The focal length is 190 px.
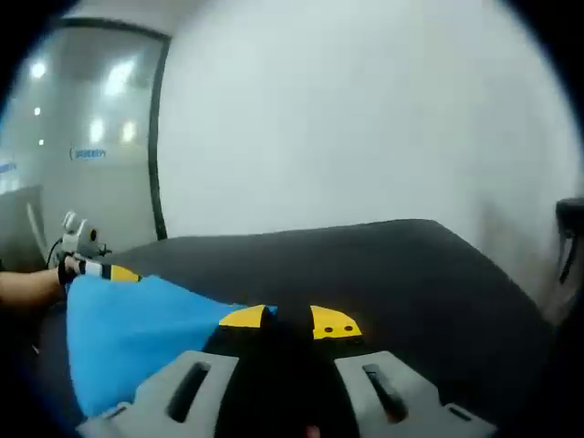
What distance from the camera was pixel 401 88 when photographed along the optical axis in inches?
15.45

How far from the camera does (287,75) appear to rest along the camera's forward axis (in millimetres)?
529

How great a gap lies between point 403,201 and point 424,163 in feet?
0.408

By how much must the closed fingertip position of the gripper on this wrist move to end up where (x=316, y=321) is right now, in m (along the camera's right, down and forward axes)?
(0.002, -0.002, -0.039)

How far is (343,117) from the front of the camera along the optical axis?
0.491m

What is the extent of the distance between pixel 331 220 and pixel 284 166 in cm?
22.6

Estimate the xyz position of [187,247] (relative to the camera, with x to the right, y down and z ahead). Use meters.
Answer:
(-0.327, 0.095, 0.550)

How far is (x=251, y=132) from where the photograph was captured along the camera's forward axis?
0.631 m

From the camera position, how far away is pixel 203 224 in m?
0.818

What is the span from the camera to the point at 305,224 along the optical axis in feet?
2.002

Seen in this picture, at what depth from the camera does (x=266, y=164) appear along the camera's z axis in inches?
24.76

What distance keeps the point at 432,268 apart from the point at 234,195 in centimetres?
67.3

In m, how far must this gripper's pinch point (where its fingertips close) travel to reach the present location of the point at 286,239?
0.354

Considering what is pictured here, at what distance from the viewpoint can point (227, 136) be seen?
26.69 inches

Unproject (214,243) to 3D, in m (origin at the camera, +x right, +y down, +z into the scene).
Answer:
(-0.235, 0.079, 0.570)

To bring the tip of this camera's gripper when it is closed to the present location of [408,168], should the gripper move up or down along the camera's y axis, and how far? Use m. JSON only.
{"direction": "up", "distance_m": 0.191}

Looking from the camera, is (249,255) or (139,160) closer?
(249,255)

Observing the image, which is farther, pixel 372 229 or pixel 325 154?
pixel 325 154

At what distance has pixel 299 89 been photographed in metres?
0.526

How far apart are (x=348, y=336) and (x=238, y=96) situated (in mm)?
797

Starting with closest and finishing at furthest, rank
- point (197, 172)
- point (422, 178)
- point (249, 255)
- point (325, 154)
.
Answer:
1. point (249, 255)
2. point (422, 178)
3. point (325, 154)
4. point (197, 172)

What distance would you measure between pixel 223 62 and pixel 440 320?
1034mm

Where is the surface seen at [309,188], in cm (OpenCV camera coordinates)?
(6.0, -9.0, 58.2)

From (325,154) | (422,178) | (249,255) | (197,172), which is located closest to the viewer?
(249,255)

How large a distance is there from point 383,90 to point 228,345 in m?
0.621

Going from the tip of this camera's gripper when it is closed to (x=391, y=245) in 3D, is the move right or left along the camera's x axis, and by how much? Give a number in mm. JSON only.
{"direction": "right", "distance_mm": 159}

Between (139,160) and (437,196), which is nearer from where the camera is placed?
(437,196)
